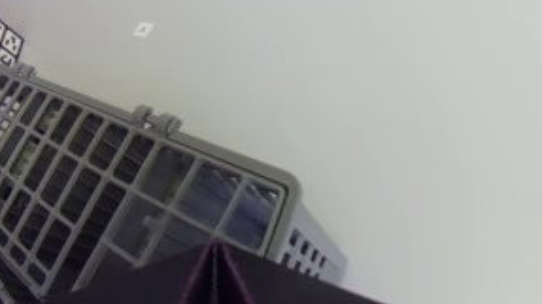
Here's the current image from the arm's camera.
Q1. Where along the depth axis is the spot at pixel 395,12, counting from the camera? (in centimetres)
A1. 27.2 centimetres.

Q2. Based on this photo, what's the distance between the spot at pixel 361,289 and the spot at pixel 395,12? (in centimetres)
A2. 17.9 centimetres.

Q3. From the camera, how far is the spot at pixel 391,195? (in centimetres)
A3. 22.6 centimetres.

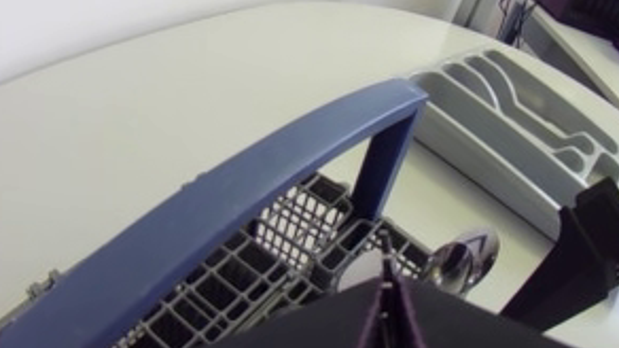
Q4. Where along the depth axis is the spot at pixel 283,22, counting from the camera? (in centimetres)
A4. 70.5 centimetres.

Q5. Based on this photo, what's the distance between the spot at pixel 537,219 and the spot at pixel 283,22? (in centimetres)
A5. 46.3 centimetres.

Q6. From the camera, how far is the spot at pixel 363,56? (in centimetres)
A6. 68.5 centimetres.

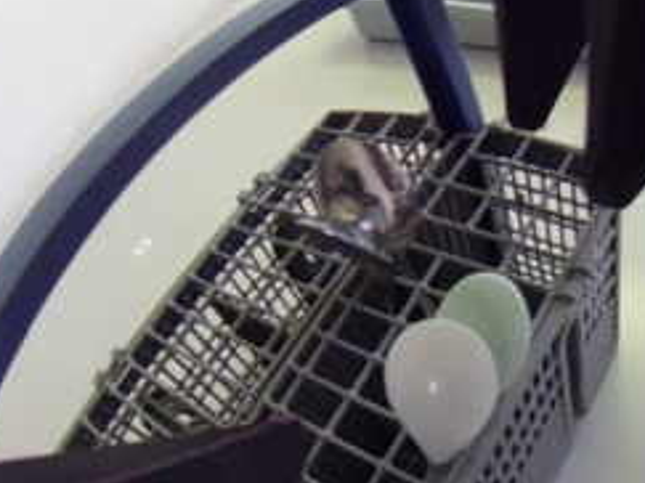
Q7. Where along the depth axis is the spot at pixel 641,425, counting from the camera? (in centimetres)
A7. 24.3 centimetres.

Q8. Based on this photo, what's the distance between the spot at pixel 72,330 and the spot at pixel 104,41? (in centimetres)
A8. 41.8 centimetres.

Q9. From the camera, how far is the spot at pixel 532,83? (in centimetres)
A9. 17.9 centimetres.

